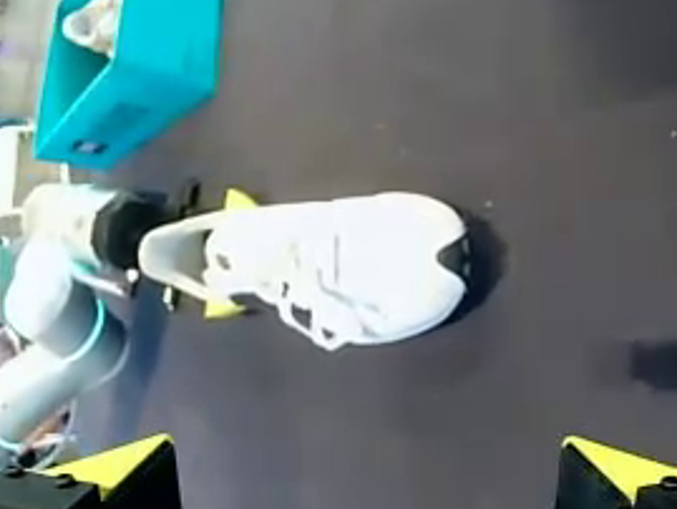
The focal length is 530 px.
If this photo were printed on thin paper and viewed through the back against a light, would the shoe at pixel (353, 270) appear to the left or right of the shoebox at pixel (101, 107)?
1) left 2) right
1) left
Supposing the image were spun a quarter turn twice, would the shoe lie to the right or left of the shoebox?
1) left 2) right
1) left
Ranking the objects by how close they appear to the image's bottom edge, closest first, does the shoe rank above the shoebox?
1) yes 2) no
1) yes
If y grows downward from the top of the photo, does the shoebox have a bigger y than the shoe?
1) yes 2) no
2) no
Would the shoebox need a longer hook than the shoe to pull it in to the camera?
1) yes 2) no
1) yes
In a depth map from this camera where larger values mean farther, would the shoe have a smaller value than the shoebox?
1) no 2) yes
2) yes
